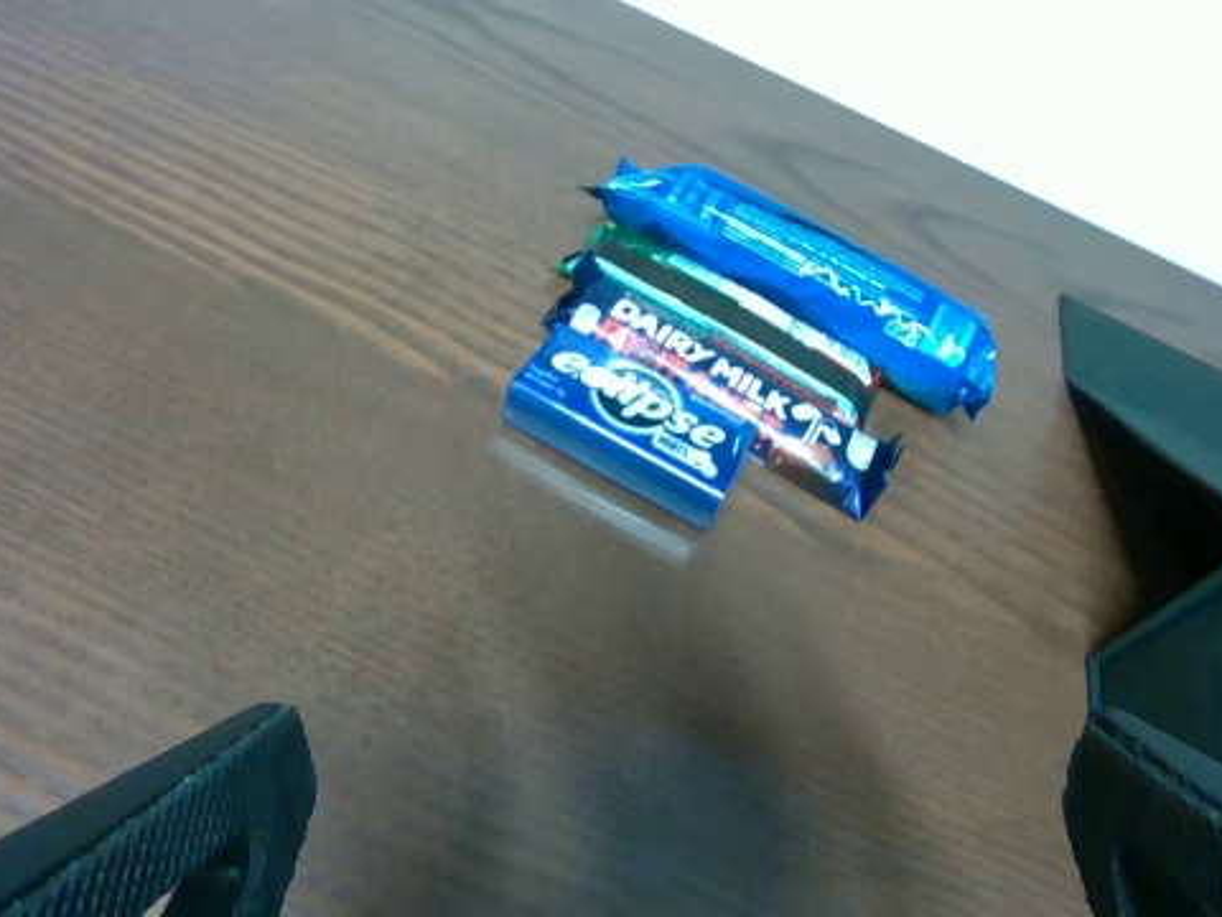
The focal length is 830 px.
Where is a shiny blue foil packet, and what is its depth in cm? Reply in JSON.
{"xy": [686, 205], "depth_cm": 33.1}
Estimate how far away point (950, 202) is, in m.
0.492
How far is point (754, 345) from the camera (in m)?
0.322
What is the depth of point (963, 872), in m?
0.232
